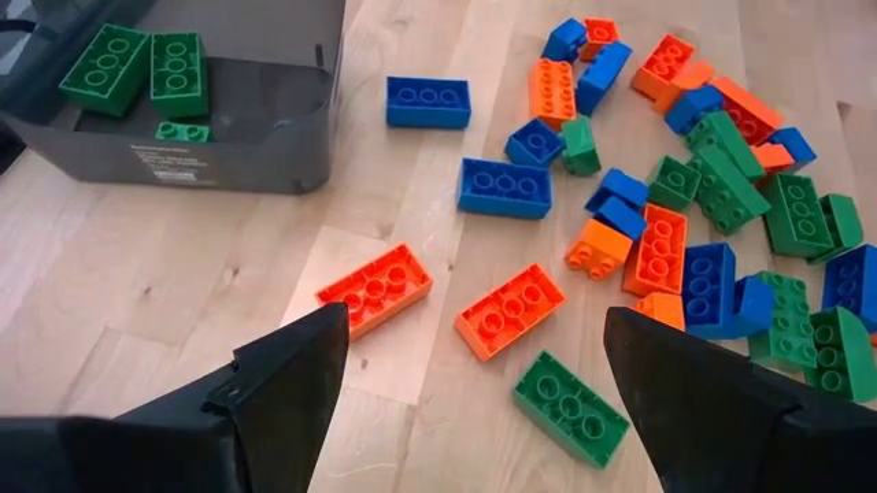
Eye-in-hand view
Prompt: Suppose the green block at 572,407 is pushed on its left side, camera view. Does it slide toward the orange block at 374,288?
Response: no

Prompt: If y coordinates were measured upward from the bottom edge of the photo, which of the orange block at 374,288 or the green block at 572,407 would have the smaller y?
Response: the green block

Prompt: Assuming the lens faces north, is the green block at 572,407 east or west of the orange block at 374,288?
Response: east

